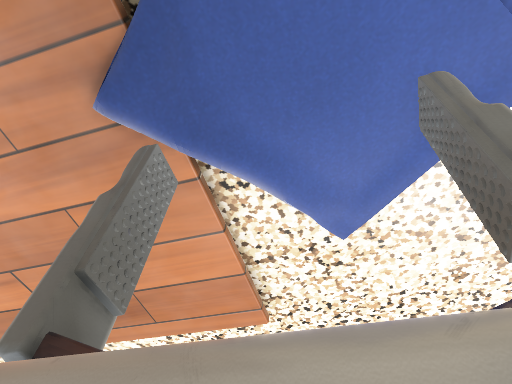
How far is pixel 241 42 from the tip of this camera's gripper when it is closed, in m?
0.076

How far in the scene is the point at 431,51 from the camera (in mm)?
187

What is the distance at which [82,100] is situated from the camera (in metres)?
0.204

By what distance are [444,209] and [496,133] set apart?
0.190 meters

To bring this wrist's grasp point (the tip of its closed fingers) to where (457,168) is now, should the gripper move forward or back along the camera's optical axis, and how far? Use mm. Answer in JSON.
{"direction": "back", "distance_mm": 39}

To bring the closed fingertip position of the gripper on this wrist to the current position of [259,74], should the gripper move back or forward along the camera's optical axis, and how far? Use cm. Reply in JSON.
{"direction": "forward", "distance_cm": 5.5}

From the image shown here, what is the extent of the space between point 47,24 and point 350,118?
17.3cm

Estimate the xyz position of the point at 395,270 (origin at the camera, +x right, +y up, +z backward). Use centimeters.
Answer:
(12.0, -6.8, -30.1)

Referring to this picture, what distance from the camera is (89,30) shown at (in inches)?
7.08

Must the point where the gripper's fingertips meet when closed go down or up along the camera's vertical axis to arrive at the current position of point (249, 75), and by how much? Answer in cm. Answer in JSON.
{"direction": "up", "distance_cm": 4.4}

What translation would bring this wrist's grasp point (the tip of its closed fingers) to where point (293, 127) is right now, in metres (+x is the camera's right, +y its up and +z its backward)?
(0.012, 0.017, -0.074)

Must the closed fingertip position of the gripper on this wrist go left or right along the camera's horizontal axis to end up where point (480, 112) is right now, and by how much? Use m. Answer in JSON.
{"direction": "right", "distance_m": 0.050}

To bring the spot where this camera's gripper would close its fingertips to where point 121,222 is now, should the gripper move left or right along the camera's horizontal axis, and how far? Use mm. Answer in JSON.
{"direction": "left", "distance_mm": 55}

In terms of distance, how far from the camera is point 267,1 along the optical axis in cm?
17.6

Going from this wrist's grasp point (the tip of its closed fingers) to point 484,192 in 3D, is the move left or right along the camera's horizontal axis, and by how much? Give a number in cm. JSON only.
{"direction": "right", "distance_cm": 4.7}

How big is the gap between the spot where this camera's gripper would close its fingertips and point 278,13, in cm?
7.7

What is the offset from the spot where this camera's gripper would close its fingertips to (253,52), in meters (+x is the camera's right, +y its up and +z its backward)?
(-0.013, 0.054, -0.048)

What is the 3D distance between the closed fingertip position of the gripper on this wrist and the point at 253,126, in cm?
7.8

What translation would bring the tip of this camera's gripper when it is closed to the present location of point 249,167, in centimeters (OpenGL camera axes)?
(-1.5, -0.7, -8.6)

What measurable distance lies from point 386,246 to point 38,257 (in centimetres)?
28.8
